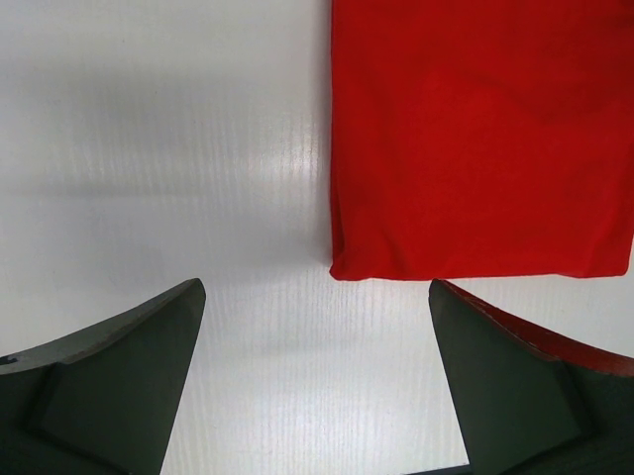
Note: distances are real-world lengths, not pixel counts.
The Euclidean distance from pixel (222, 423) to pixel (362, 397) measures 8.1 centimeters.
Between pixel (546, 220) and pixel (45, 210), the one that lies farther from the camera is pixel (546, 220).
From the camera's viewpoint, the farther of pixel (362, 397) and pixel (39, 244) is pixel (362, 397).
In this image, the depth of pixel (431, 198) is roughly 19.7 centimeters.
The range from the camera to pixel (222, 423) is 21.7 centimeters.
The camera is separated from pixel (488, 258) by 21.3 centimeters.
